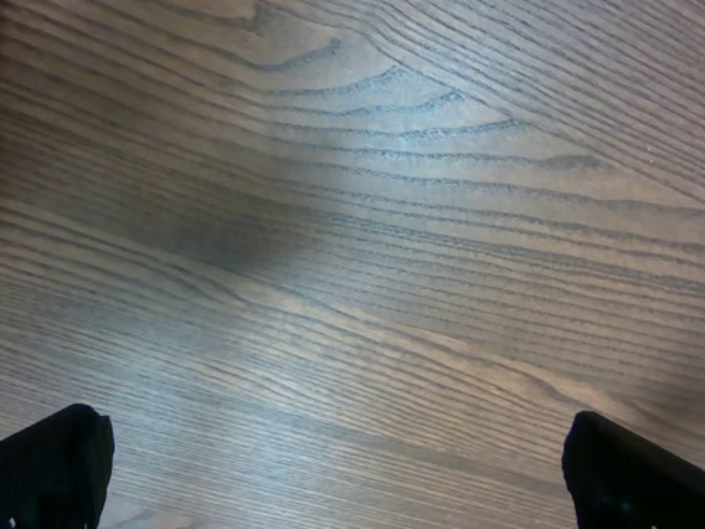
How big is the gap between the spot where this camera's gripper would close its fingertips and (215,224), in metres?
0.161

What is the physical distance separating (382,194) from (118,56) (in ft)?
0.446

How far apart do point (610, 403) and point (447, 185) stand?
0.595 feet

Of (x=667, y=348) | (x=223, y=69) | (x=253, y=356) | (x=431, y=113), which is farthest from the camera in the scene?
(x=667, y=348)

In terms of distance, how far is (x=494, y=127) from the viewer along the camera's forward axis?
0.239 meters

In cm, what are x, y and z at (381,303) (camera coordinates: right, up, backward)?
(1.5, -2.1, -26.0)

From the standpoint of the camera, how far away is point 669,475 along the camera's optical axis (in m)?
0.071

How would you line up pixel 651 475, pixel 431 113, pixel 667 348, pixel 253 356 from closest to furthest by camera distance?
pixel 651 475 → pixel 431 113 → pixel 253 356 → pixel 667 348

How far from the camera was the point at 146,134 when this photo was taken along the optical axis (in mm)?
215

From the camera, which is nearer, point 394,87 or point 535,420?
point 394,87

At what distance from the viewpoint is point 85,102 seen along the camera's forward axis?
0.207m

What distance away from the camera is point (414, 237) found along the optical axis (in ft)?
0.824

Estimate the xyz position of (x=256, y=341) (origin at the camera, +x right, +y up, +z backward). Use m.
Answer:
(-0.052, -0.042, -0.257)

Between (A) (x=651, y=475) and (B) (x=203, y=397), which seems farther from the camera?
(B) (x=203, y=397)

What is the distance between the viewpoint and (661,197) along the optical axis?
265 mm

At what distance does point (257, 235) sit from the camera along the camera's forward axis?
23.9cm

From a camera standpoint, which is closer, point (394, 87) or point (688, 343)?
point (394, 87)

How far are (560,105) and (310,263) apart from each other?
14.8cm

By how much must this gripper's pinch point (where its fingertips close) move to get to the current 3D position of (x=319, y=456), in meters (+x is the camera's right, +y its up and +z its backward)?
(-0.015, -0.082, -0.192)

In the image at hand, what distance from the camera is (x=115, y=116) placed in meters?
0.211

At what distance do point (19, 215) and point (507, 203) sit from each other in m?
0.242

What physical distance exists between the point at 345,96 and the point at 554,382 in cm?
20.9

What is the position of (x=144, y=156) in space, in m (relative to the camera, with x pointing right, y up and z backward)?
(-0.097, 0.051, -0.218)

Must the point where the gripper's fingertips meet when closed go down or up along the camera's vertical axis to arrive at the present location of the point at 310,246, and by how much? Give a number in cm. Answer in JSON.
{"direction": "up", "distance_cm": 4.3}

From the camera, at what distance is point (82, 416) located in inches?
3.47

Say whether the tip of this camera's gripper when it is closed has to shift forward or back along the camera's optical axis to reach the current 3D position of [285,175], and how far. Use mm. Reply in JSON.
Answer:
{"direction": "forward", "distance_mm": 136}

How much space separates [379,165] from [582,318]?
0.496ft
